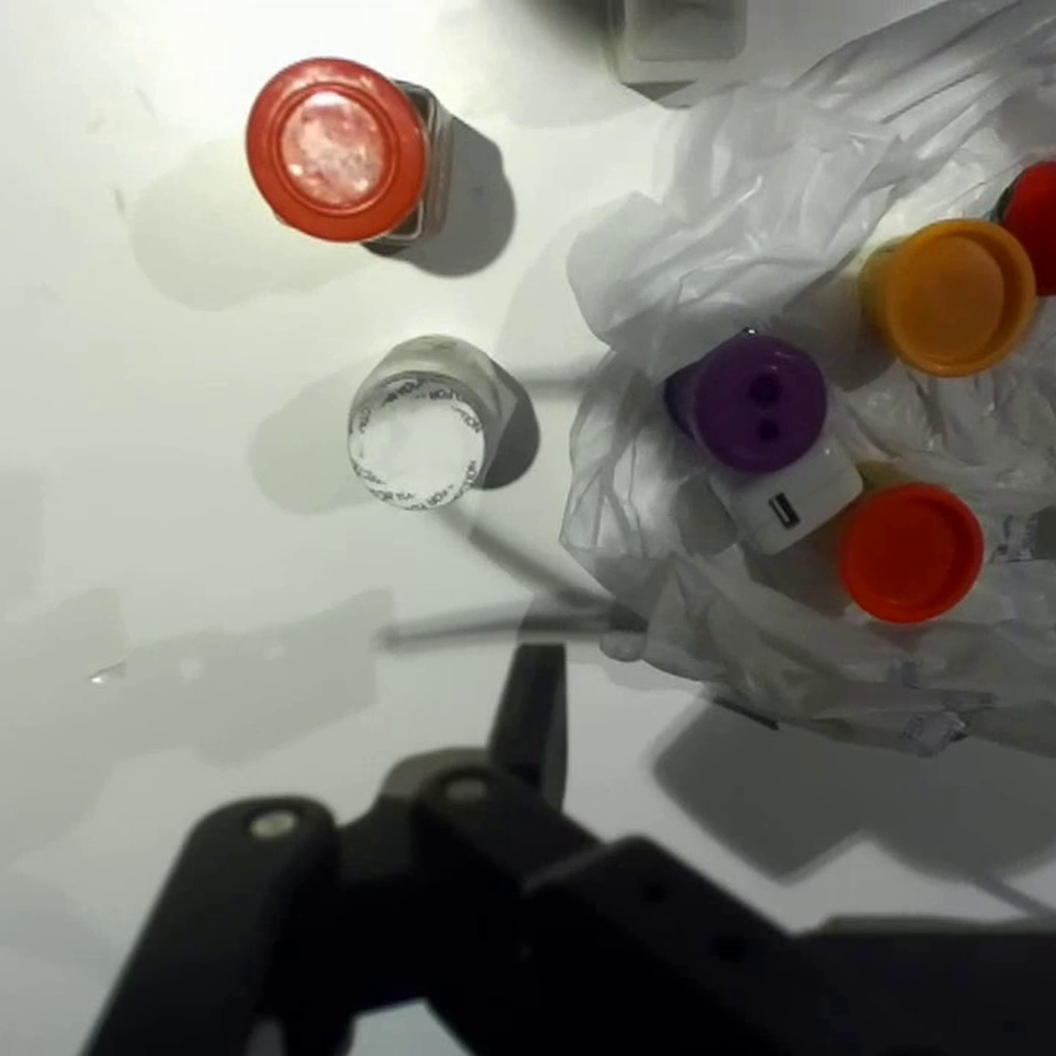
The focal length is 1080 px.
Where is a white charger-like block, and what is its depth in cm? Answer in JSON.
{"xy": [785, 503], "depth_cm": 37.1}
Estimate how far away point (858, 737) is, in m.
0.368
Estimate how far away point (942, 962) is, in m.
0.092
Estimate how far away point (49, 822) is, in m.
0.431
